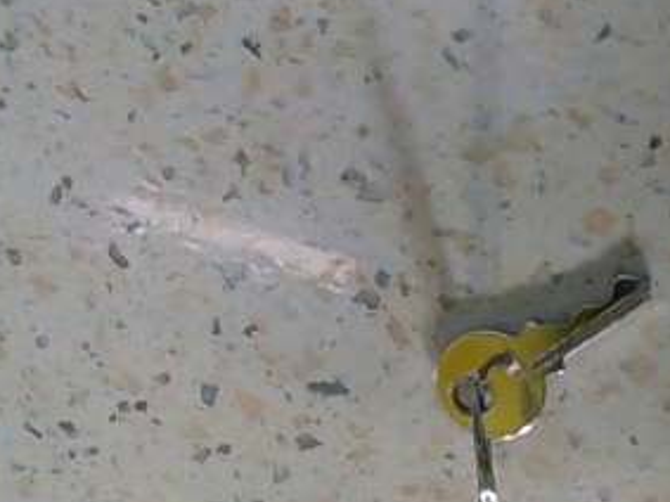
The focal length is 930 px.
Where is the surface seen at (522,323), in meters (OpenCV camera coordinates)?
(0.023, 0.009, 0.113)

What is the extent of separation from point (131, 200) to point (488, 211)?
49mm

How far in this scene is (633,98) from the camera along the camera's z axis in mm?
100

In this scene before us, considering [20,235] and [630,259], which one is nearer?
[630,259]

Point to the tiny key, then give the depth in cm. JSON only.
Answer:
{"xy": [526, 349], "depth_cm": 11.2}

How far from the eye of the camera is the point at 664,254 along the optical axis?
0.10 meters

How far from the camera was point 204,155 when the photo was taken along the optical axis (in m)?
0.12

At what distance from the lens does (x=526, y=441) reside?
0.12 metres

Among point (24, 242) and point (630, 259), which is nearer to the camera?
point (630, 259)

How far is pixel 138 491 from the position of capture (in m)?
0.14

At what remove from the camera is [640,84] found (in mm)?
99

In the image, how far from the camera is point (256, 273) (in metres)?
0.12

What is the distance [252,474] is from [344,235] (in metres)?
0.04

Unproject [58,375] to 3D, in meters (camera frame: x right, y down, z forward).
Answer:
(-0.040, 0.018, 0.141)

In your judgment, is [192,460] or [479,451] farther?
[192,460]

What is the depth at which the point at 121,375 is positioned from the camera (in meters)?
0.14
